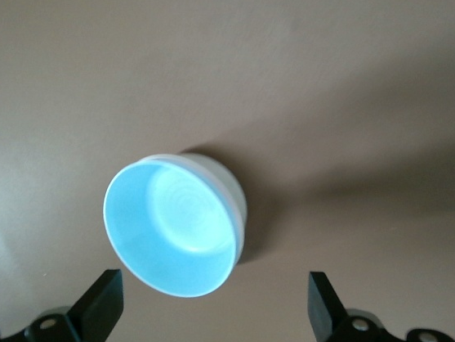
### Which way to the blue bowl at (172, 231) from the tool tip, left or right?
left

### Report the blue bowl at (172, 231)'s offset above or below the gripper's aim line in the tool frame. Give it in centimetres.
down 2.1 cm

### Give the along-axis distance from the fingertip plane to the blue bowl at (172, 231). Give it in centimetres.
13.5 cm

